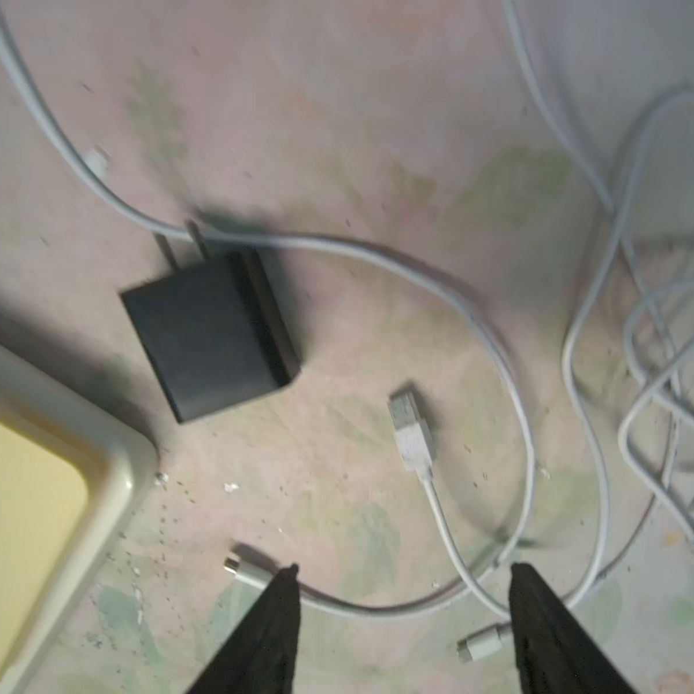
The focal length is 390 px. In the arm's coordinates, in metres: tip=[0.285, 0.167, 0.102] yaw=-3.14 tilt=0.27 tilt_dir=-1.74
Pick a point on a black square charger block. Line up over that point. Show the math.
Black square charger block: pixel (207, 337)
Spot straight below the gripper: (388, 434)
Gap right in the picture: about -0.067 m
Gap up in the picture: about 0.046 m
Picture right, in the arm's axes = (cos(yaw), sin(yaw)) = (cos(-3.14), sin(-3.14)) = (-1.000, -0.002)
Picture up, in the arm's axes = (-sin(yaw), cos(yaw)) = (0.002, -1.000)
Move = gap right * picture right + gap up * picture up = -0.067 * (-1.000, -0.002) + 0.046 * (0.002, -1.000) = (0.067, -0.046) m
Goal = tip + move = (0.285, 0.167) + (0.067, -0.046) = (0.352, 0.121) m
Distance to move = sqrt(0.067^2 + (-0.046)^2) = 0.081 m
Lined up already (within 0.02 m)? 0.081 >= 0.02, so no
